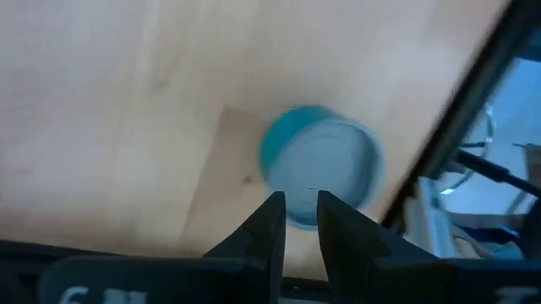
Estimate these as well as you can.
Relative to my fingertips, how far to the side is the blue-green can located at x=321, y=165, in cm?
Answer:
About 1.6 centimeters right.
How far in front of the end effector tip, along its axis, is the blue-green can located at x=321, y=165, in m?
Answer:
Something like 0.041 meters.
